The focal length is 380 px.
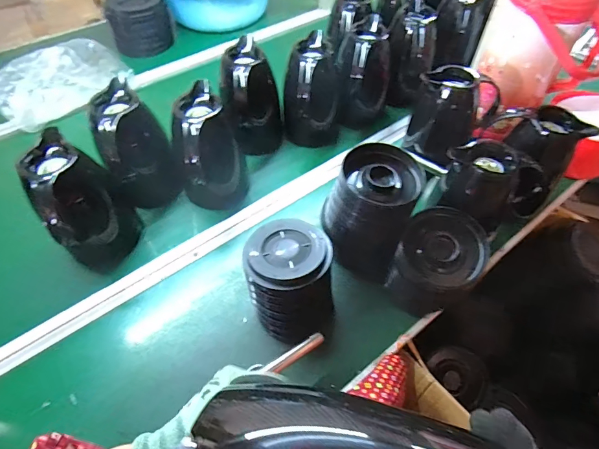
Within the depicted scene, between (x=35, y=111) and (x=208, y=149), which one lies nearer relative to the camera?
(x=208, y=149)

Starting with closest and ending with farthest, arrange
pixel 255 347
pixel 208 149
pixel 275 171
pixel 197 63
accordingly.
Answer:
pixel 255 347
pixel 208 149
pixel 275 171
pixel 197 63

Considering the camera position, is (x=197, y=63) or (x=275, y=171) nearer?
(x=275, y=171)

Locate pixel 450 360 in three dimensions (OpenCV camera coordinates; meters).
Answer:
(0.288, 0.260, 0.706)

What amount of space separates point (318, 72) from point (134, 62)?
61.2cm

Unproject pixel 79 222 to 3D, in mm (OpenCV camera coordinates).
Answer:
(-368, -3, 652)

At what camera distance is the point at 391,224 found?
56.8 cm

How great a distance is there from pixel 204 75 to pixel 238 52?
0.375 m

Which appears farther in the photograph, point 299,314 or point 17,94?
point 17,94

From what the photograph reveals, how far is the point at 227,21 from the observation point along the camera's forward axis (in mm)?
1181

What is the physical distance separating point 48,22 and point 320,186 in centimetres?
136.1

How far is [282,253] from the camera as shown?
528mm

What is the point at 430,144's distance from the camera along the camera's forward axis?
731mm

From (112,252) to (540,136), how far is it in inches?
30.18

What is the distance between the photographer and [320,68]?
759 mm

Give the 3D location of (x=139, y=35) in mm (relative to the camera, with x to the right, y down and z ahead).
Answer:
(-435, -516, 1049)

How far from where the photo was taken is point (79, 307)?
62.1 centimetres

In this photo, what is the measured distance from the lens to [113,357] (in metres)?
0.584

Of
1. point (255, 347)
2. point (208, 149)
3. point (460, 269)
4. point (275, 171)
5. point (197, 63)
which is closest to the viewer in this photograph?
point (460, 269)

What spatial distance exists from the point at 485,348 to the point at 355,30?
0.705m

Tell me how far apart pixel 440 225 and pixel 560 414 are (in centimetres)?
48.2

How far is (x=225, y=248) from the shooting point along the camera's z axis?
0.696m

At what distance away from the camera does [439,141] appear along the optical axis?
716 mm
